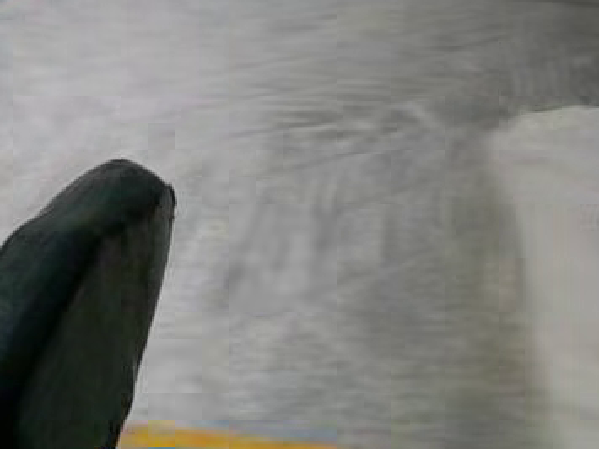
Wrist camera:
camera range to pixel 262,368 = 600 millimeters
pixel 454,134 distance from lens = 931 millimeters
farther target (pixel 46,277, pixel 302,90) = Pixel 302,90
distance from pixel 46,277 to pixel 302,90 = 960 millimeters
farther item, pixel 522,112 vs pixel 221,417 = Pixel 522,112
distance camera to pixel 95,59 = 1051 millimeters
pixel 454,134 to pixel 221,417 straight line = 537 millimeters
